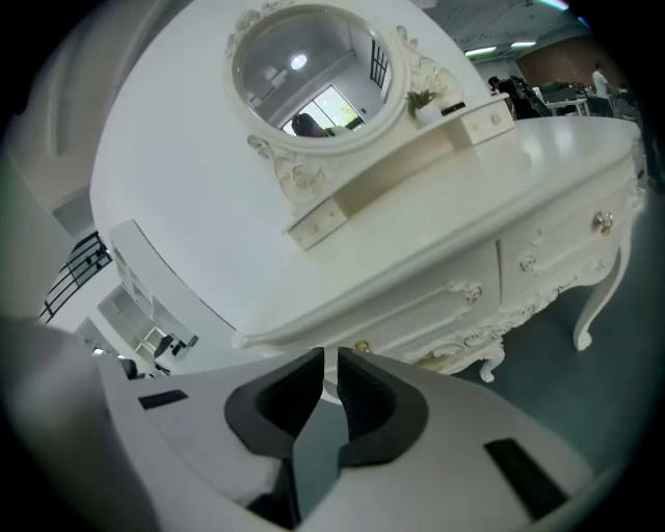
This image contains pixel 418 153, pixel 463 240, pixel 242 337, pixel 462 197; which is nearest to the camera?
pixel 463 240

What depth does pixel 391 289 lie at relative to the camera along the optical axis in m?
0.144

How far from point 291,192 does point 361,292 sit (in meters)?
0.466

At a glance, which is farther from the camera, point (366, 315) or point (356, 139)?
point (356, 139)

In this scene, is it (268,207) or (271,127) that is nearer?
(271,127)

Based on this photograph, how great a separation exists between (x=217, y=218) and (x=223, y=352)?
103.1 cm

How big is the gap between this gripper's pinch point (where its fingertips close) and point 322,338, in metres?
0.099

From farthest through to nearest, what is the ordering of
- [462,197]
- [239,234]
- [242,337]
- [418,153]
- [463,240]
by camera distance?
[239,234] → [418,153] → [242,337] → [462,197] → [463,240]

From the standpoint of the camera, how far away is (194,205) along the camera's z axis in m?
0.586

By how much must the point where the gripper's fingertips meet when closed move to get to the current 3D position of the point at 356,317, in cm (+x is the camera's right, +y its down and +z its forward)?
(3.4, 0.3, 6.1)

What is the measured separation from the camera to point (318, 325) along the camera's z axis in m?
0.169

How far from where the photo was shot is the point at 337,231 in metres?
0.415

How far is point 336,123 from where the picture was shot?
1.178ft

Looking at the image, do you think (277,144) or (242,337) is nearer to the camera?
(242,337)

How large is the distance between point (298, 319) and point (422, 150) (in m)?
0.486

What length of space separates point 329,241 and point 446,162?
0.352m

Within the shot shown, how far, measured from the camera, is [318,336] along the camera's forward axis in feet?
0.620

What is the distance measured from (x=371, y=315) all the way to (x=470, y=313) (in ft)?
0.471

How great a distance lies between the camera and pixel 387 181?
0.375 meters

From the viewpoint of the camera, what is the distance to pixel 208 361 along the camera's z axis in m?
0.869

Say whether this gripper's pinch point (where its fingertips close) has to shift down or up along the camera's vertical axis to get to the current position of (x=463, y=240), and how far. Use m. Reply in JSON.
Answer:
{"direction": "up", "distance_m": 0.077}

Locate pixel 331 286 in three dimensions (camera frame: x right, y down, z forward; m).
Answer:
(-0.001, 0.028, 0.221)

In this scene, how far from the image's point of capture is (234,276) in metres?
0.802

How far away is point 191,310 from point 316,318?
134.0 cm

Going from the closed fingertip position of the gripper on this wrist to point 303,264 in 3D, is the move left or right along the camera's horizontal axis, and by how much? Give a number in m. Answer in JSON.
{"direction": "left", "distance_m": 0.067}

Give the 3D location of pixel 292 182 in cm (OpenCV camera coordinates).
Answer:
(-13.2, -27.8, 46.8)

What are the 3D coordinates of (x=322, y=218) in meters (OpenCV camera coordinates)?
(-0.027, -0.129, 0.405)
